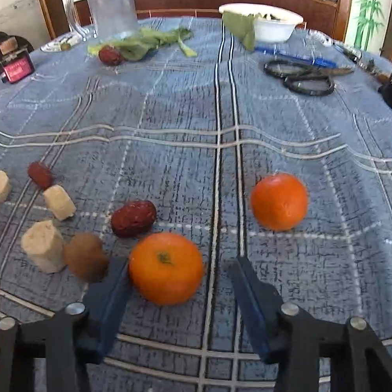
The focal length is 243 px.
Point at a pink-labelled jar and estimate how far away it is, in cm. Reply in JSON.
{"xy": [17, 66], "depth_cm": 31.9}
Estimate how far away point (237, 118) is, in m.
0.187
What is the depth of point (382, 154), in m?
0.167
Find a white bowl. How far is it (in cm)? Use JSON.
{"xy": [270, 22], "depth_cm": 28.2}
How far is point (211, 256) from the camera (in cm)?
13.1
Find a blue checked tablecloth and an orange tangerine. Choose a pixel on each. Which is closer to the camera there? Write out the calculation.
Blue checked tablecloth: pixel (223, 148), depth ≈ 17.8 cm
Orange tangerine: pixel (165, 268), depth ≈ 10.1 cm
Compare the depths: 10.1 < 17.8
Answer: orange tangerine
